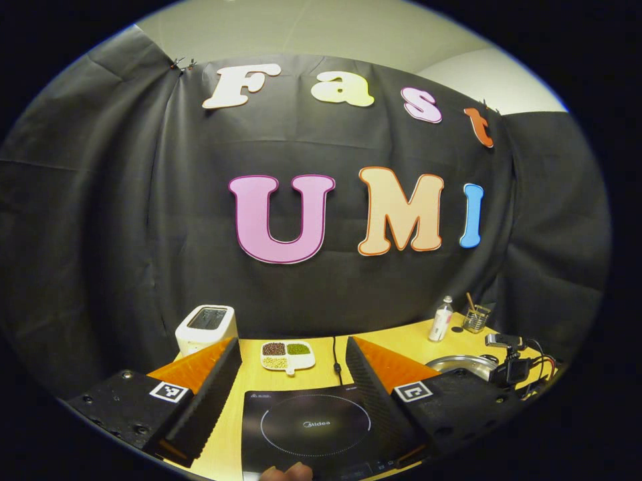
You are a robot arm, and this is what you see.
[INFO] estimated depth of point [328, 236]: 632 millimetres
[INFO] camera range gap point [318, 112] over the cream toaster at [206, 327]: 142 millimetres
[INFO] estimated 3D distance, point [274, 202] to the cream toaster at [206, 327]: 431 millimetres
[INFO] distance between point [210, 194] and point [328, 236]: 384 millimetres
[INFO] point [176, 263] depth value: 570 millimetres
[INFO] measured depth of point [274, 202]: 595 millimetres
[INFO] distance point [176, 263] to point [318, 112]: 724 millimetres
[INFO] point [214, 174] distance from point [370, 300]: 690 millimetres
